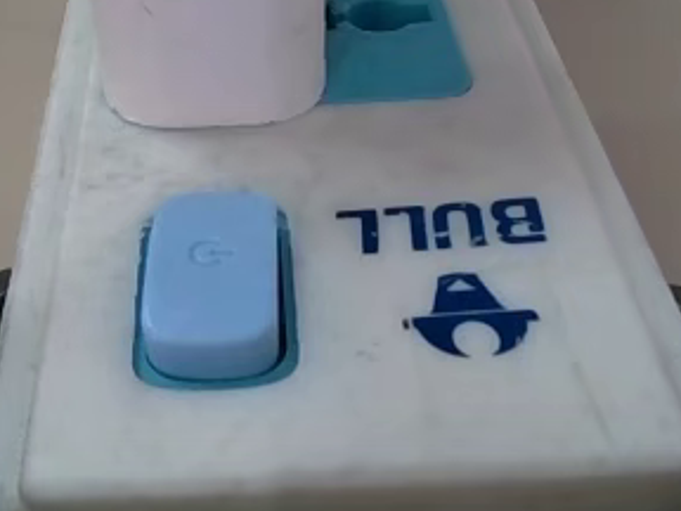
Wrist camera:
Q1. Any idea how wide the blue button seen at column 206, row 318 is?
A1. 0.011 metres

Q2. what depth is the blue button seen at column 206, row 318 at
A2. 0.070 metres

